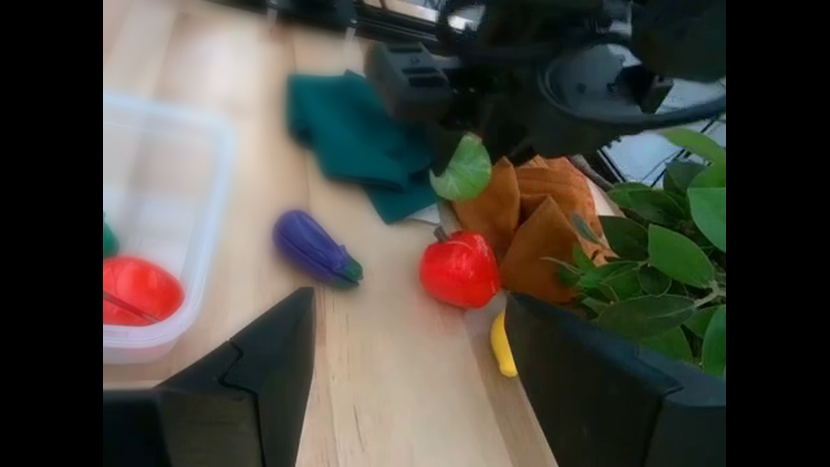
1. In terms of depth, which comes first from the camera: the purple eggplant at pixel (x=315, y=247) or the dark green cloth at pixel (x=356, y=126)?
purple eggplant
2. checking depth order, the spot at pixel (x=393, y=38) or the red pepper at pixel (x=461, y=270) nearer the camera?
red pepper at pixel (x=461, y=270)
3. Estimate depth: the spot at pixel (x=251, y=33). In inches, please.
20
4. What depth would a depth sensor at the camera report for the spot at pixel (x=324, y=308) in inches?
12
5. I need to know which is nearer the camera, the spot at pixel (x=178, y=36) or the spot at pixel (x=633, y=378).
spot at pixel (x=633, y=378)
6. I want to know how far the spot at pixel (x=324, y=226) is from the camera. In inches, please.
14
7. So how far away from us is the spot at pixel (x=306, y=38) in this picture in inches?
21
